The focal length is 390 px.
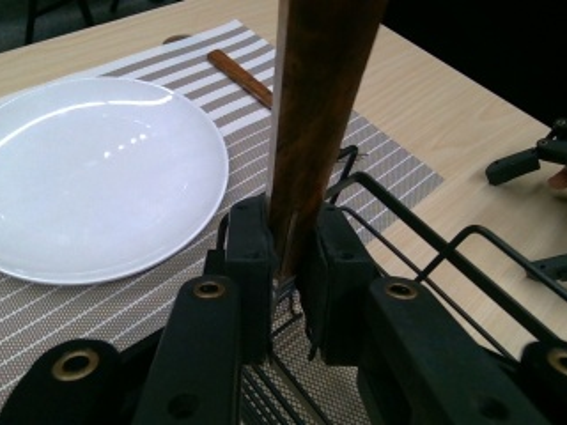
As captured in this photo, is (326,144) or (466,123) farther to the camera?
(466,123)

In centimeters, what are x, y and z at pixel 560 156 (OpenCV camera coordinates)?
(22.1, -4.5, 32.5)

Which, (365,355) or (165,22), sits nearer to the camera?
(365,355)

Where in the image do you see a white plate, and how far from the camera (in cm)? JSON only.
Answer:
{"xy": [84, 172], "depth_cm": 28.5}

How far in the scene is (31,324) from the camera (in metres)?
0.22

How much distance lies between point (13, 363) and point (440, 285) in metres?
0.28

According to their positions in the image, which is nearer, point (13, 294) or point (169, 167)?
point (13, 294)

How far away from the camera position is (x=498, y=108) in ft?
1.43

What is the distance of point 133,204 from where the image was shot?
27.7 centimetres

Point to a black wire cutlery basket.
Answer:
(445, 257)

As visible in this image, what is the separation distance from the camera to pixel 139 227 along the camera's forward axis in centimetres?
26.6

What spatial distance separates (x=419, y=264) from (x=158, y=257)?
191 mm

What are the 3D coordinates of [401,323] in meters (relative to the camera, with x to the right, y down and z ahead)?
(0.019, 0.018, 0.065)

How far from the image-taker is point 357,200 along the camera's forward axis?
324 mm

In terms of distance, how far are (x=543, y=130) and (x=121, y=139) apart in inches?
16.61

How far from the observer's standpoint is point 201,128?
0.32 meters

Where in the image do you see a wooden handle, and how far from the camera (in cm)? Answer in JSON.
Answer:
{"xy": [238, 80], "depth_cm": 38.1}

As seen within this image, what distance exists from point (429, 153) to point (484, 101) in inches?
4.84

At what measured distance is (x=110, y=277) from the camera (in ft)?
0.75

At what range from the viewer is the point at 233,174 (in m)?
0.32

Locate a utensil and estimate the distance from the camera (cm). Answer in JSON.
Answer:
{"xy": [323, 107], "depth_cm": 6.0}
